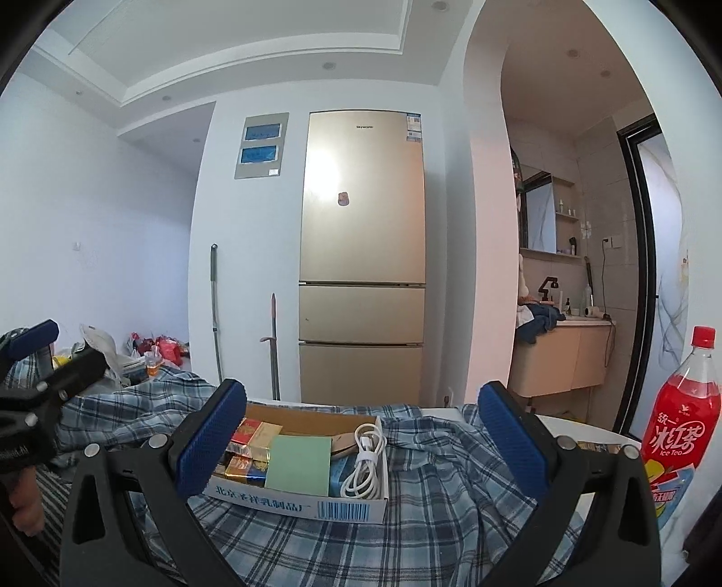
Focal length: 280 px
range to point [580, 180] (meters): 1.5
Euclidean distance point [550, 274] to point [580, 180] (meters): 0.9
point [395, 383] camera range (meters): 1.1
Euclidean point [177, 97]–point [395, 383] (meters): 2.7
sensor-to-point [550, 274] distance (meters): 1.6
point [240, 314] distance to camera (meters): 1.7
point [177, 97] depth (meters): 1.4
